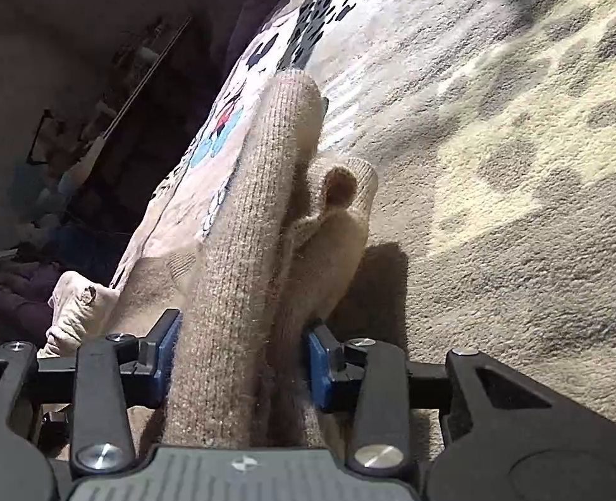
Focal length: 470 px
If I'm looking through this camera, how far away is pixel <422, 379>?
Along the camera's viewing axis, pixel <422, 379> is 0.094m out.

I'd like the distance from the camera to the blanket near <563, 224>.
The camera depth at the blanket near <563, 224> is 0.151m.

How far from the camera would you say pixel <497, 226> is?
The z-distance from the camera to pixel <497, 226> is 0.179m.

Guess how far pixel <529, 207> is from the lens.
The depth of pixel <529, 207> is 0.169m.

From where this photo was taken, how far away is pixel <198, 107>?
The camera is separated from pixel <198, 107> by 1.847m.

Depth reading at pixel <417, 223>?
In this image, the depth of pixel <417, 223> is roughly 0.222m.

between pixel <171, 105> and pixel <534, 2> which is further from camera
Of pixel <171, 105> and pixel <534, 2>, the one sitting further away is pixel <171, 105>.

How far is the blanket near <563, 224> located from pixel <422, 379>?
The blanket near <563, 224> and pixel <422, 379> are 0.094m apart.

